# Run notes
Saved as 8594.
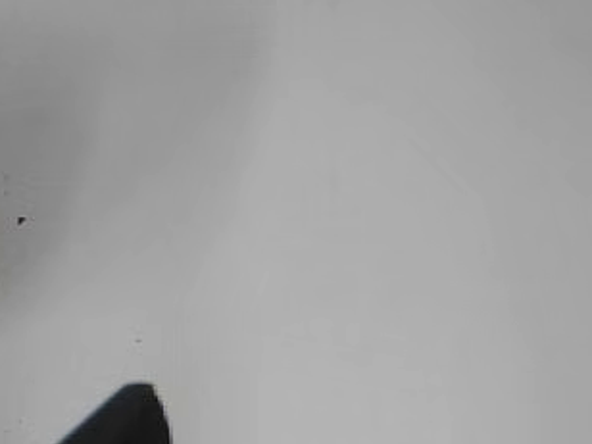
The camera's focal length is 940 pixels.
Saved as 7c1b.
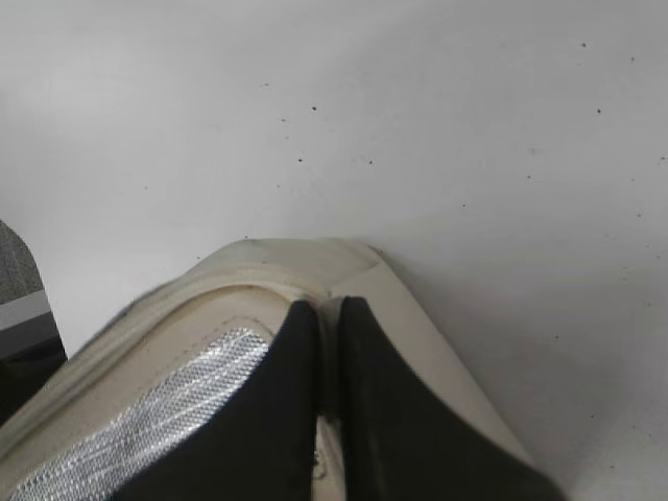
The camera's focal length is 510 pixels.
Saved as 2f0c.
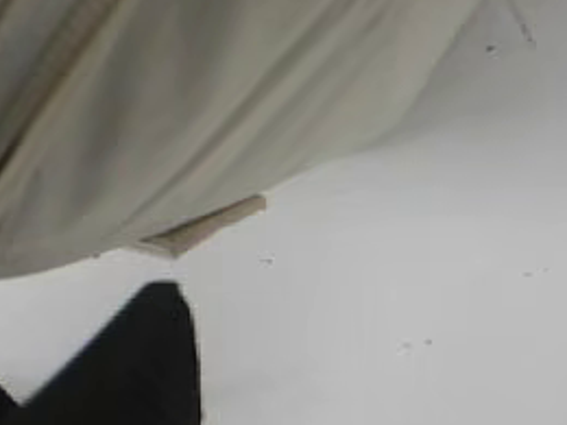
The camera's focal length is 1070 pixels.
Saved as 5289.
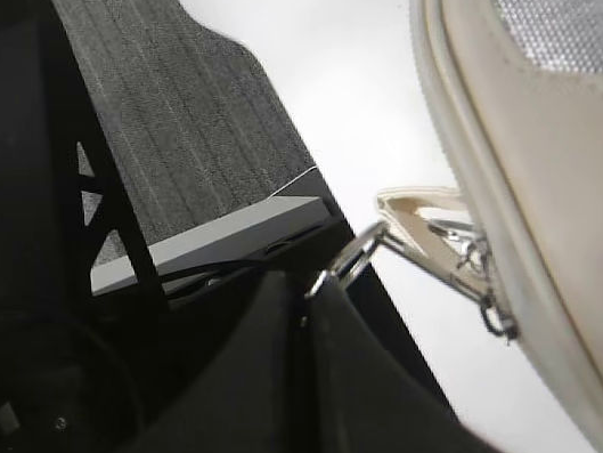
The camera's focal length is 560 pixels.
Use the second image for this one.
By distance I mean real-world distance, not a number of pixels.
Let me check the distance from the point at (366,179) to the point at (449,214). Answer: 44 mm.
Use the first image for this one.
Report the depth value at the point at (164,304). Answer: 398 mm.
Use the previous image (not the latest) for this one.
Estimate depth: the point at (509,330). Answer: 232 mm.
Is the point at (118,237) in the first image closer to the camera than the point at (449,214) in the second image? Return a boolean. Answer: False
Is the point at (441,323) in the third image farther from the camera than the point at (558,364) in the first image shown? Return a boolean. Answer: False
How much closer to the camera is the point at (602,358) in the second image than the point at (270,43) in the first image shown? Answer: 265 mm.
